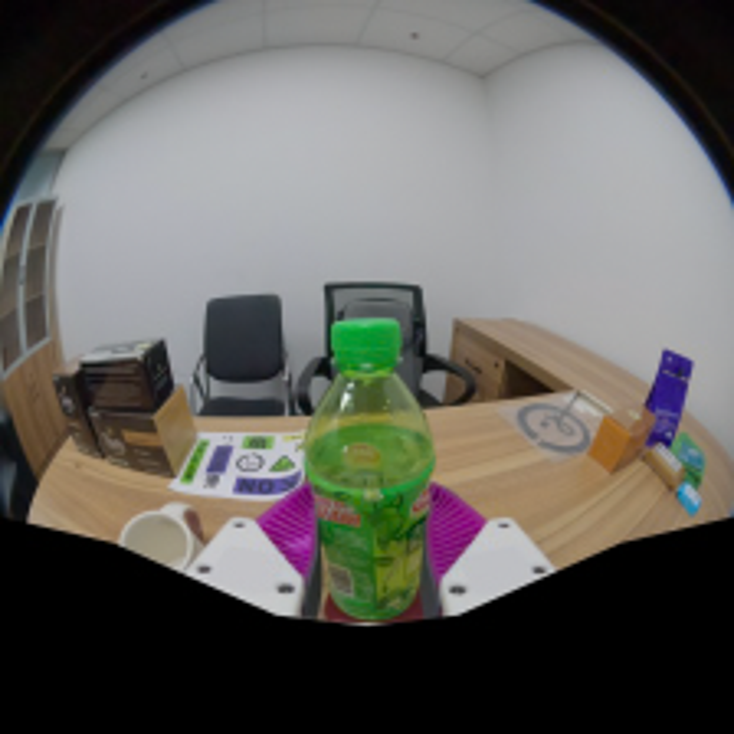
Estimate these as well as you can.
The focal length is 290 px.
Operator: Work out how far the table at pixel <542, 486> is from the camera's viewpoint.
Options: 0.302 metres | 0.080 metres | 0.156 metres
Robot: 0.302 metres
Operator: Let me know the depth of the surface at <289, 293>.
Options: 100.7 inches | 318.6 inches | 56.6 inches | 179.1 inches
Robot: 56.6 inches
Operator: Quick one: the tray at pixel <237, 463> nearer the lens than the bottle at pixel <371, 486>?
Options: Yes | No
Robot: No
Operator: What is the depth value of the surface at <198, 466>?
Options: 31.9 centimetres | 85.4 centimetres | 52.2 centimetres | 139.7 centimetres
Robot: 31.9 centimetres
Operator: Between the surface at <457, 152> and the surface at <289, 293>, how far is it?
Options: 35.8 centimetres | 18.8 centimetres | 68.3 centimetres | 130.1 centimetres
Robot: 130.1 centimetres
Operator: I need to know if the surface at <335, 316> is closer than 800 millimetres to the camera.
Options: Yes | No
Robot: No
